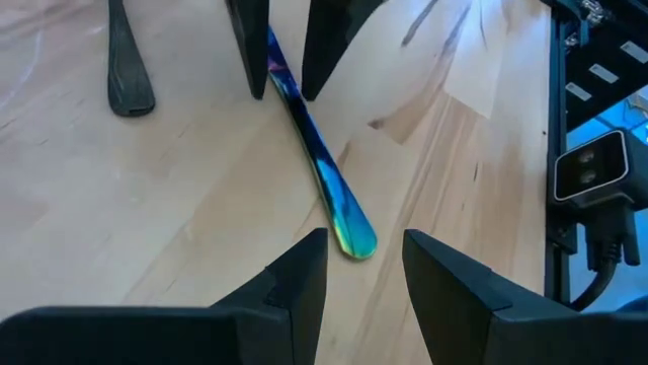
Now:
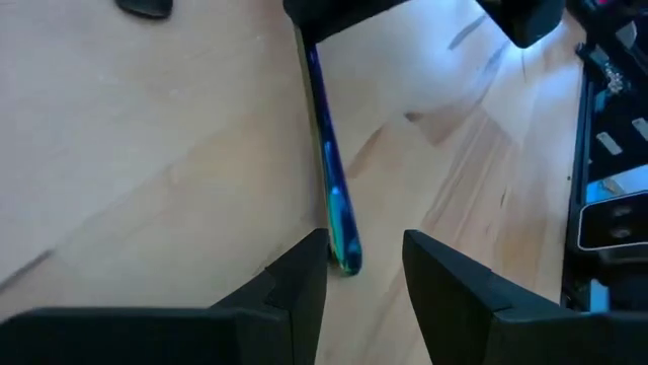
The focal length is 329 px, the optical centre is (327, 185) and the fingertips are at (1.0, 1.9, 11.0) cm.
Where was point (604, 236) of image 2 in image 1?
[576, 183]
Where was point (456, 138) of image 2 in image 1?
[421, 129]
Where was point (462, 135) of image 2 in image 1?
[427, 124]
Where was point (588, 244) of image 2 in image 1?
[563, 194]
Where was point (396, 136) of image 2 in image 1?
[364, 145]
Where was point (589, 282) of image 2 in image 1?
[575, 227]
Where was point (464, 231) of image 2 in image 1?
[440, 214]
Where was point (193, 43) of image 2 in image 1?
[176, 123]
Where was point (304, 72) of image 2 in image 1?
[280, 109]
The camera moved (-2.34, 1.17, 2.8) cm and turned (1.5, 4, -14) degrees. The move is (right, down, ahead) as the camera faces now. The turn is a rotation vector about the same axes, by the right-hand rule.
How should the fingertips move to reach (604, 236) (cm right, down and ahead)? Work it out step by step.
Same point in image 1: (576, 183)
Lens distortion: small
Without the rotation = (576, 183) rotated by (-1.5, -4, 14) degrees = (535, 246)
Disparity in x = 535 - 604 = -69 px
Pixels from centre = 535 - 327 = 208 px
Depth = (focal length * move right - pixels from centre * move ahead) / disparity = (329 * (-2.34) - 208 * 2.8) / (-69) = (-769.86 - 582.4) / (-69) = -1352.26 / (-69) = 19.6 cm
Right of the camera: about 16.8 cm
Down from the camera: about 3.1 cm
Offset = (right, down, depth) - fingertips = (16.8, 3.1, 19.6) - (1.0, 1.9, 11.0) = (15.8, 1.2, 8.6) cm
Between the fingers? no
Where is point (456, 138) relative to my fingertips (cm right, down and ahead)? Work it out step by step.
Same point in image 1: (421, 129)
Lens distortion: small
Without the rotation = (421, 129) rotated by (-1.5, -4, 14) degrees = (406, 160)
Disparity in x = 406 - 456 = -50 px
Pixels from centre = 406 - 327 = 79 px
Depth = (focal length * move right - pixels from centre * move ahead) / disparity = (329 * (-2.34) - 79 * 2.8) / (-50) = (-769.86 - 221.2) / (-50) = -991.06 / (-50) = 19.8 cm
Right of the camera = (x - centre x) * depth / focal length = (456 - 327) * 19.8 / 329 = 7.8 cm
Down from the camera = (y - centre y) * depth / focal length = (138 - 185) * 19.8 / 329 = -2.8 cm
Offset = (right, down, depth) - fingertips = (7.8, -2.8, 19.8) - (1.0, 1.9, 11.0) = (6.8, -4.7, 8.8) cm
Between the fingers? no
